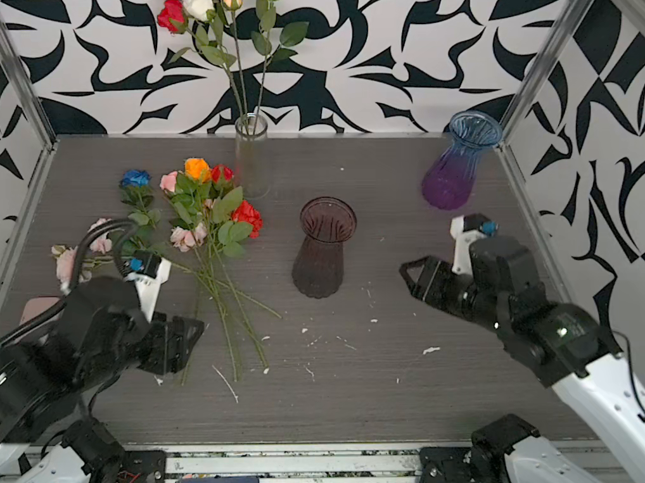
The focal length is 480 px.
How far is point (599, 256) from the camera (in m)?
0.950
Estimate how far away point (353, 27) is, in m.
1.058
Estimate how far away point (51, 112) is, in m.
1.221
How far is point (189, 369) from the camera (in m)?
0.864
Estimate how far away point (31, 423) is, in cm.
44.3
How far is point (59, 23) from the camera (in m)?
1.035
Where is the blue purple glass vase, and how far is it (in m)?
(450, 181), 1.050 m
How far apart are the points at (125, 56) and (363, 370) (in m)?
0.841
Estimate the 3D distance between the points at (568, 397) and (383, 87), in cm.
83.0
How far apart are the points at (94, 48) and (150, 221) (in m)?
0.411
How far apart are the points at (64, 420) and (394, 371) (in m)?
0.594
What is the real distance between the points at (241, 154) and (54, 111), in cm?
52.6
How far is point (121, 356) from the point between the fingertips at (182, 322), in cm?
15.2
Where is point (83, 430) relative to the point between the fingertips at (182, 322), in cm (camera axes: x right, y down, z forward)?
-13.5, 14.6, -2.2
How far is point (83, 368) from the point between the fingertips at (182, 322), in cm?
20.5
